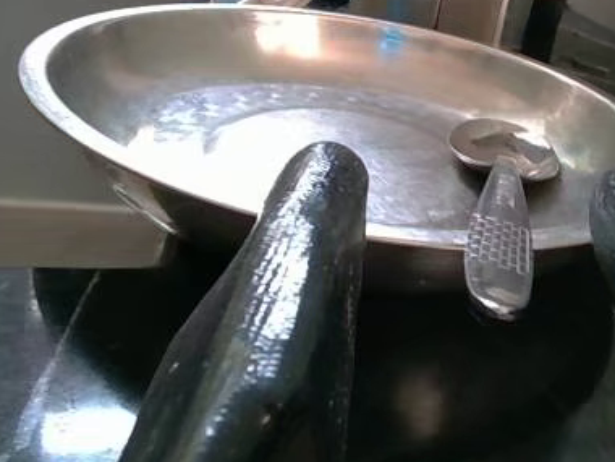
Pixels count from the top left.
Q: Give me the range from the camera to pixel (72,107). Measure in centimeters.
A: about 18.5 cm
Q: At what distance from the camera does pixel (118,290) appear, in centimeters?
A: about 14.8 cm
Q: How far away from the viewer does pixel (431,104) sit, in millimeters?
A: about 264 mm
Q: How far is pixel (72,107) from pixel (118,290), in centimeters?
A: about 6.4 cm
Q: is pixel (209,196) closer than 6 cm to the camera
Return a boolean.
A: false
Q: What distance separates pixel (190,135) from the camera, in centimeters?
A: about 21.7 cm
